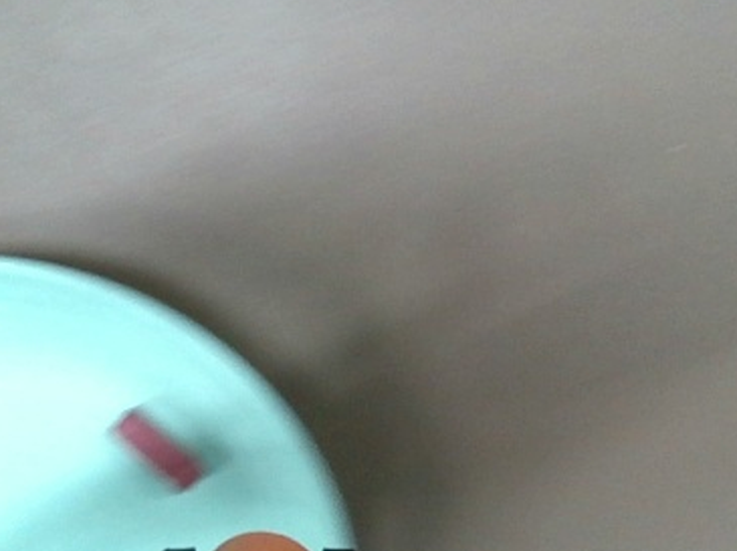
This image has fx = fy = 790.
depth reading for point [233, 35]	206 mm.
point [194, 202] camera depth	212 mm.
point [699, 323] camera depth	239 mm.
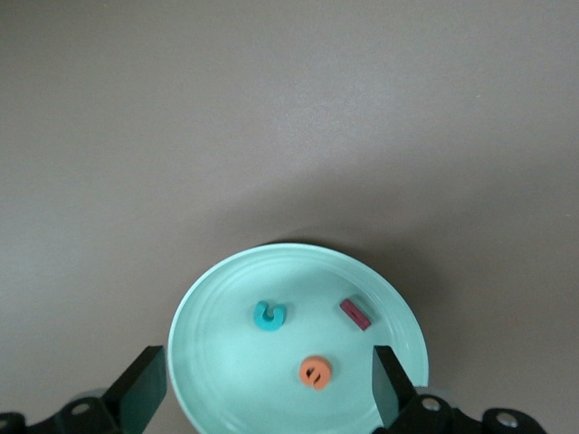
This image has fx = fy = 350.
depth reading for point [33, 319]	310 mm.
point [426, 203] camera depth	256 mm.
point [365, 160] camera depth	255 mm.
